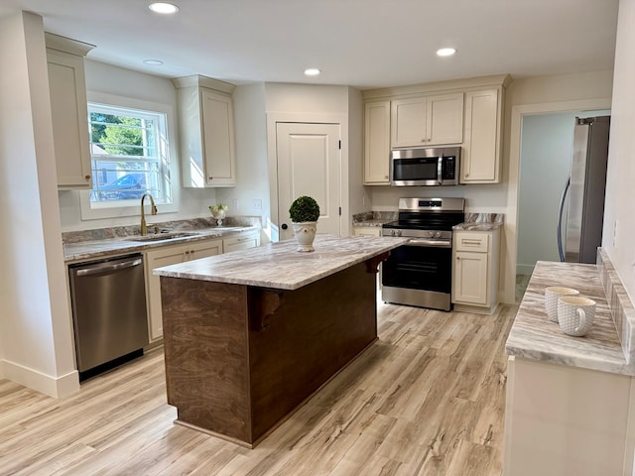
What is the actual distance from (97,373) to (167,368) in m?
1.04

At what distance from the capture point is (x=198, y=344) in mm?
2250

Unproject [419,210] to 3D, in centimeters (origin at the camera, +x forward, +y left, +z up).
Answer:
(496, -119, 32)

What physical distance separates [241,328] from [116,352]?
1.57 metres

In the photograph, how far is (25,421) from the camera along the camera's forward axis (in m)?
2.45

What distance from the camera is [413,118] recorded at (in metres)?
4.62

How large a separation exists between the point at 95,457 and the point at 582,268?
9.05 feet

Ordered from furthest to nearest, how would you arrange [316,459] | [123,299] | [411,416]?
1. [123,299]
2. [411,416]
3. [316,459]

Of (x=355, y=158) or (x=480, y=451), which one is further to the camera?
(x=355, y=158)

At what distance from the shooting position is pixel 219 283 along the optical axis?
213 cm

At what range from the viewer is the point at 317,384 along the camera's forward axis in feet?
9.03

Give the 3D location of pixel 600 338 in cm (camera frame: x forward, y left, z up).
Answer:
(132, -88, -31)

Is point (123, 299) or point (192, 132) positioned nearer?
point (123, 299)

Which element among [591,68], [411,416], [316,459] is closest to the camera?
[316,459]

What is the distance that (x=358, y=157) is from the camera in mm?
4867

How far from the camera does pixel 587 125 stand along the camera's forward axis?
10.5 feet

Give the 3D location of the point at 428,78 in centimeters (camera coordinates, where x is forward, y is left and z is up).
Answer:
(428, -112, 161)

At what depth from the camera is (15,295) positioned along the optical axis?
2848 millimetres

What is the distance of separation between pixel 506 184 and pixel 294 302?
3.11 meters

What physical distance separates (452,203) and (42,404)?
4.13 m

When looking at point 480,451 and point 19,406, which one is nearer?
point 480,451

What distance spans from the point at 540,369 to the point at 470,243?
3.10 meters

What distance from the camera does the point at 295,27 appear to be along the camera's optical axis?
110 inches
